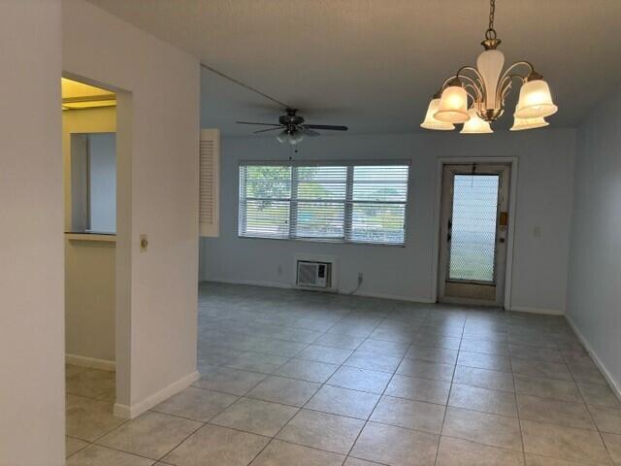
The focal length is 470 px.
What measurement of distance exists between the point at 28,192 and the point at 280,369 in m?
2.50

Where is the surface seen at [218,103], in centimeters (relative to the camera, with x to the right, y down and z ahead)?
(-92, -130, 467)

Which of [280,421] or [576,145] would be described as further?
[576,145]

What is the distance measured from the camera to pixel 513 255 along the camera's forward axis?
6.02 m

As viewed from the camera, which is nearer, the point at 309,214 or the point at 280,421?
the point at 280,421

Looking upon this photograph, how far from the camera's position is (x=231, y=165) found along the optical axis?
7.31 m

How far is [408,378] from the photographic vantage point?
3.60m

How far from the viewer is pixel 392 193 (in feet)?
21.4

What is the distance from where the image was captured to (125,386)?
287cm

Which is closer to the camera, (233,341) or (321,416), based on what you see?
(321,416)

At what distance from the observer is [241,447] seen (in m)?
2.55

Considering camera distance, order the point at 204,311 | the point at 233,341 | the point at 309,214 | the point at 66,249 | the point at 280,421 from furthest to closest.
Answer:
1. the point at 309,214
2. the point at 204,311
3. the point at 233,341
4. the point at 66,249
5. the point at 280,421

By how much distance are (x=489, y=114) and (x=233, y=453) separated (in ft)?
6.88

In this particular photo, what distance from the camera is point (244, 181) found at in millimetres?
7289

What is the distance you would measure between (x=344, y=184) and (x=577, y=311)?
3310 mm

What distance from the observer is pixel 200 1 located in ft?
7.59

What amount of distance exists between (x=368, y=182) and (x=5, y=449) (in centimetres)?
551

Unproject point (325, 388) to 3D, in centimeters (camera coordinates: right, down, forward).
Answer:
(11, 112, 336)

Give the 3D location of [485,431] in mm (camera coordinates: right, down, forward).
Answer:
(1042, 1180, 2777)

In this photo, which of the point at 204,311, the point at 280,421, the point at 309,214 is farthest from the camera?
the point at 309,214

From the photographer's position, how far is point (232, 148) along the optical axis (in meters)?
7.28

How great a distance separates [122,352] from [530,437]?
2479 mm

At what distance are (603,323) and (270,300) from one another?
3.80 meters
